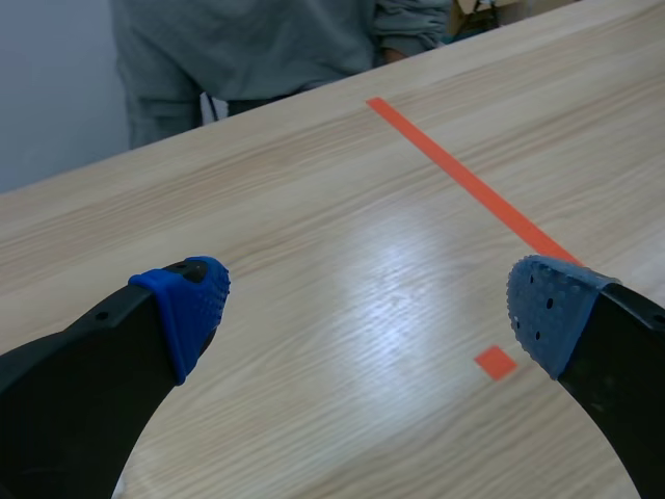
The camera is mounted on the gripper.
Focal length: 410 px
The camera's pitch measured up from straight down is 39°.
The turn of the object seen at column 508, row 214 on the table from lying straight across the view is 60°.
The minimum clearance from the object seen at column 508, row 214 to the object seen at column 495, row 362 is 9.2 centimeters.
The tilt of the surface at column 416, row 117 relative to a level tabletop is 0°.
